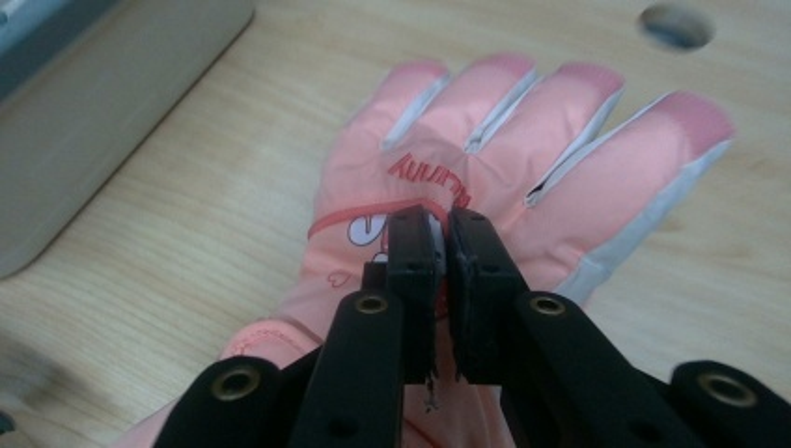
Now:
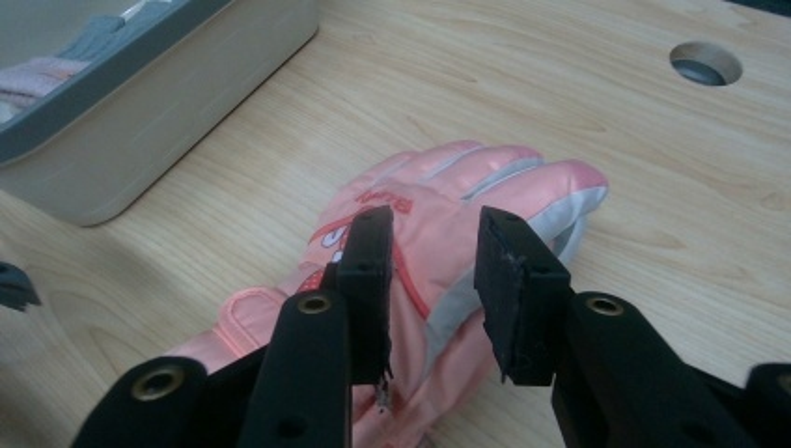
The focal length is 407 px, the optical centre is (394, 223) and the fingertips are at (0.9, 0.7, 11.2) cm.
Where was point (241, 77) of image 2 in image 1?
[168, 78]
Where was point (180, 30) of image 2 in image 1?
[81, 26]
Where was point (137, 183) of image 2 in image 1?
[50, 221]
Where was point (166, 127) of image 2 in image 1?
[80, 149]
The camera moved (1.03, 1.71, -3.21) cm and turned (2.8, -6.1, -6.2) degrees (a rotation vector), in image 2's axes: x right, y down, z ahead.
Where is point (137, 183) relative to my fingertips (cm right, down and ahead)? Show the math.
Match in image 1: (50, 221)
Lens distortion: small
Without the rotation = (50, 221) rotated by (-2.8, 6.1, 6.2) degrees = (120, 208)
Disparity in y = 208 - 183 = 25 px
Pixels from centre = 208 - 223 = -15 px
Depth = (focal length * move down - pixels from centre * move ahead) / disparity = (407 * 1.71 - (-15) * (-3.21)) / 25 = (695.97 - 48.15) / 25 = 647.82 / 25 = 25.9 cm
Right of the camera: about -16.6 cm
Down from the camera: about -2.5 cm
From the fingertips = (right, down, depth) - fingertips = (-16.6, -2.5, 25.9) - (0.9, 0.7, 11.2) = (-17.5, -3.2, 14.7) cm
Between the fingers? no
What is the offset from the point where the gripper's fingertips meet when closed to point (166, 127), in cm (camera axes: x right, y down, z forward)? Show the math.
Match in image 1: (80, 149)
Lens distortion: small
Without the rotation = (80, 149) rotated by (-2.8, 6.1, 6.2) degrees = (154, 145)
Disparity in y = 145 - 127 = 18 px
Pixels from centre = 145 - 223 = -78 px
Depth = (focal length * move down - pixels from centre * move ahead) / disparity = (407 * 1.71 - (-78) * (-3.21)) / 18 = (695.97 - 250.38) / 18 = 445.59 / 18 = 24.8 cm
Right of the camera = (x - centre x) * depth / focal length = (166 - 394) * 24.8 / 407 = -13.9 cm
Down from the camera = (y - centre y) * depth / focal length = (127 - 223) * 24.8 / 407 = -5.8 cm
From the fingertips = (right, down, depth) - fingertips = (-13.9, -5.8, 24.8) - (0.9, 0.7, 11.2) = (-14.8, -6.5, 13.6) cm
Between the fingers? no
